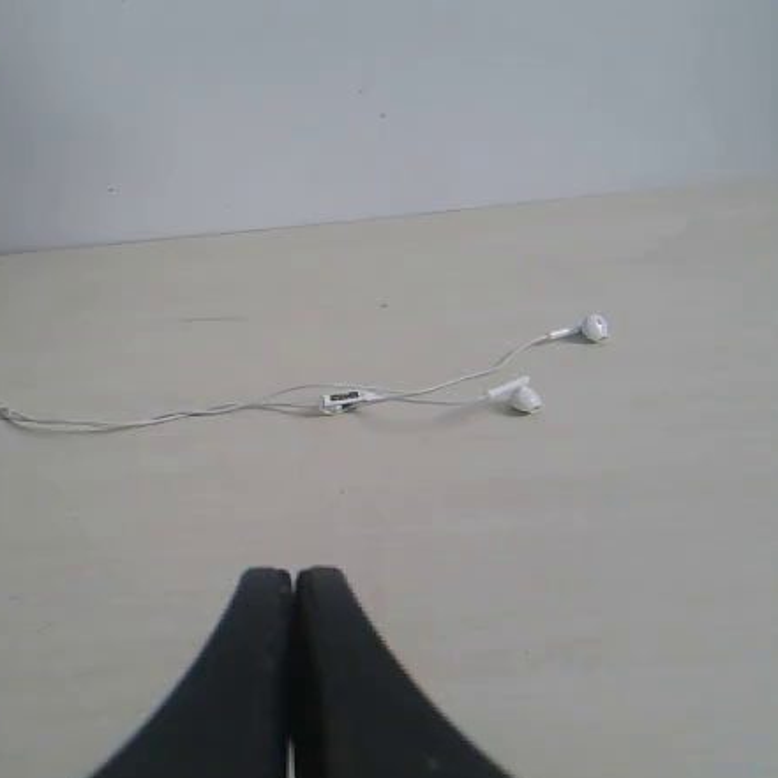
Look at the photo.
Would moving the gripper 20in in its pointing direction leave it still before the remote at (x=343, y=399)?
Nope
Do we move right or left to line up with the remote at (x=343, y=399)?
Right
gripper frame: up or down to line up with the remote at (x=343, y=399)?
Down
